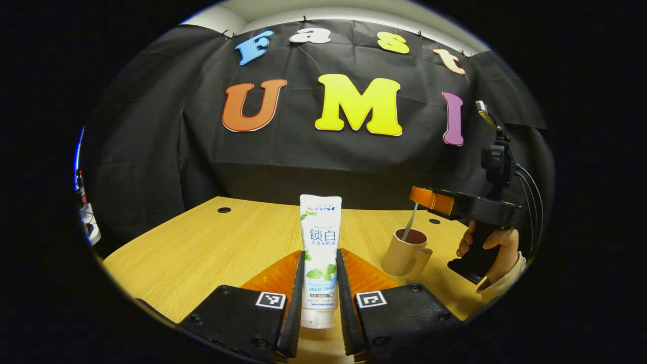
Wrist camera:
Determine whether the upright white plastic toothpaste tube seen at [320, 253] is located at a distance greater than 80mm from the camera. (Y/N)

Y

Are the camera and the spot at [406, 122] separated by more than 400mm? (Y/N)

Y

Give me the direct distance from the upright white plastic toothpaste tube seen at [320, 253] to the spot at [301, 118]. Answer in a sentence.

It's about 599mm.

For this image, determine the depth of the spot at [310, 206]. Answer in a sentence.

It's about 139mm away.

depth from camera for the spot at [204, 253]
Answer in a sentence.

The spot at [204, 253] sits about 264mm away.

